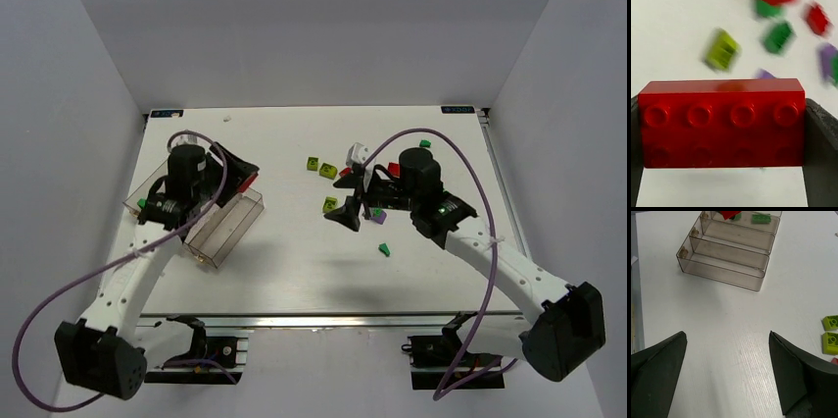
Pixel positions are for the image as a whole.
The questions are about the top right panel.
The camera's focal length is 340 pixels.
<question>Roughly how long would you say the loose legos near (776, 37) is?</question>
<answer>2.1 in.</answer>
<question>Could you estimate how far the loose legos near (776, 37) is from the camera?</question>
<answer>20.3 in.</answer>
